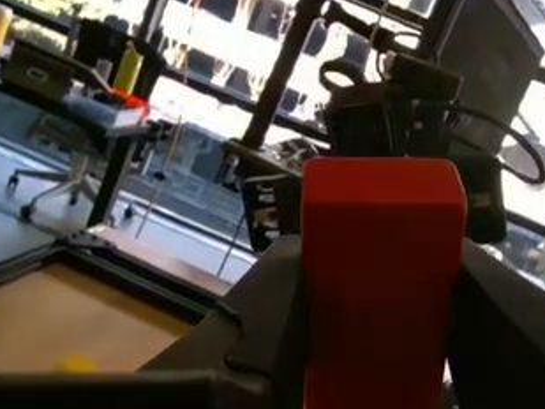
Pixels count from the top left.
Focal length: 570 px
> please estimate depth for the surface at (71, 399)
About 37 mm
> What is the depth value of the red bar block at (383, 288)?
About 89 mm
> How far is the surface at (20, 238) from me, looking through this camera?
About 2782 mm
> Checking: how far is the surface at (431, 319) from my camera right now?
About 91 mm
> Given the surface at (355, 358) and the surface at (498, 339), return the one farther from the camera.
The surface at (355, 358)
